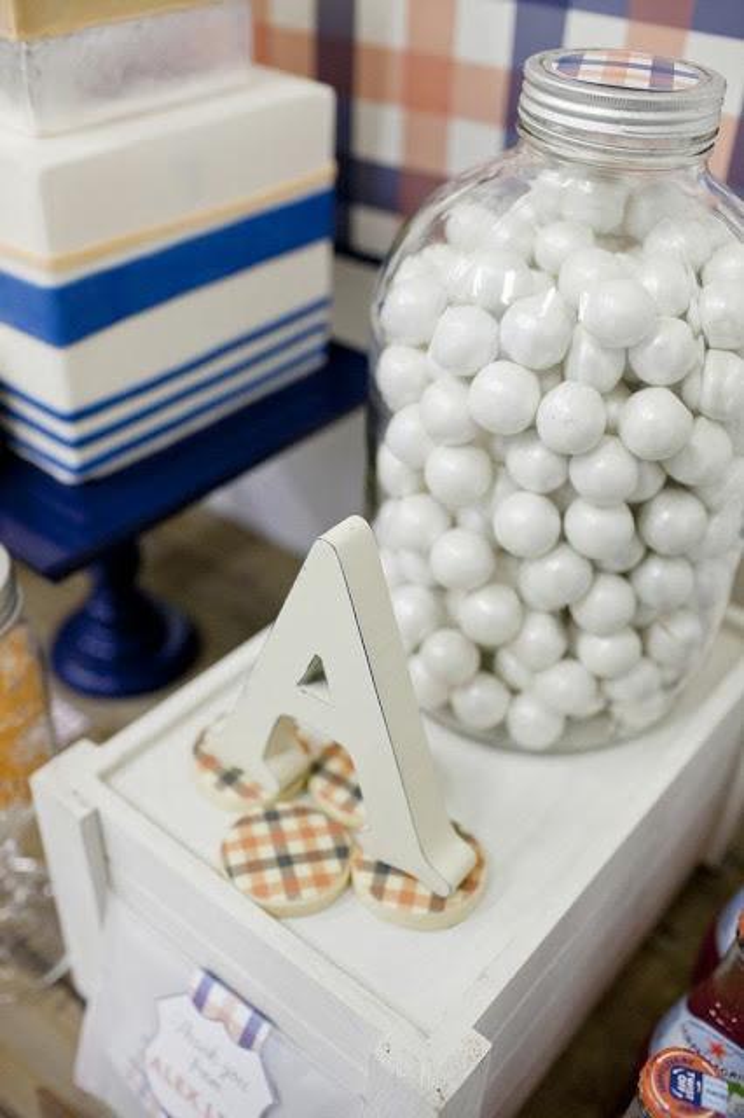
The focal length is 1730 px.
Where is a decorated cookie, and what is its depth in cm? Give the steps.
Position in the image: (414, 895)
Opposite edges: (355, 890), (481, 895)
Size in pixels = sqrt((481 - 355)**2 + (895 - 890)**2) = 126 px
Physical size ~ 5.4 cm
Depth = focal length * physical size / size in pixels = 1730 * 5.4 / 126 = 74.1 cm
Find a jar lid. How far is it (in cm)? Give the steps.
Position in the image: (620, 105)
Opposite edges: (521, 96), (720, 112)
Size in pixels = sqrt((720 - 521)**2 + (112 - 96)**2) = 200 px
Physical size ~ 8.1 cm
Depth = focal length * physical size / size in pixels = 1730 * 8.1 / 200 = 70.1 cm
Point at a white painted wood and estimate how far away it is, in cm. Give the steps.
Position in the image: (348, 706)
Opposite edges: (303, 566), (442, 895)
Size in pixels = sqrt((442 - 303)**2 + (895 - 566)**2) = 357 px
Physical size ~ 14.9 cm
Depth = focal length * physical size / size in pixels = 1730 * 14.9 / 357 = 72.2 cm
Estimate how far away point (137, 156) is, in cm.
83.0
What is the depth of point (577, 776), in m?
0.81
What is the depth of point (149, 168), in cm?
83.9
